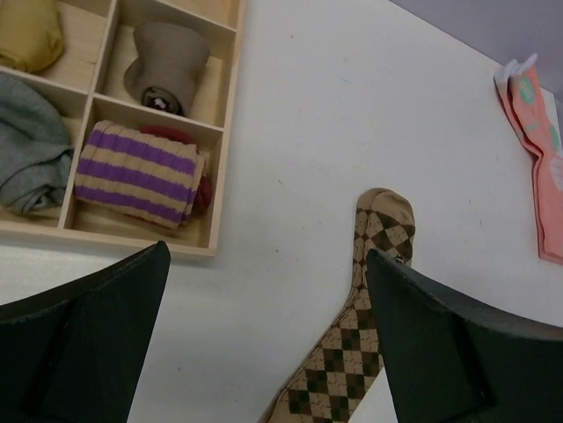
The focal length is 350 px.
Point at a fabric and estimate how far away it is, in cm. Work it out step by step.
Location: (36, 150)
Edges: (36, 92), (36, 210)
Size in the image = 210 - 92 = 118 px
Real size: about 8.7 cm
Distance = focal length * real size / size in the image = 350 * 8.7 / 118 = 25.8 cm
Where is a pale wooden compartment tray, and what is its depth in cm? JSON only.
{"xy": [75, 92], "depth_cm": 26.1}
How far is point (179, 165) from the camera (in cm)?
26.4
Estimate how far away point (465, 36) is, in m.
0.582
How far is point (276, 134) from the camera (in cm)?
39.0
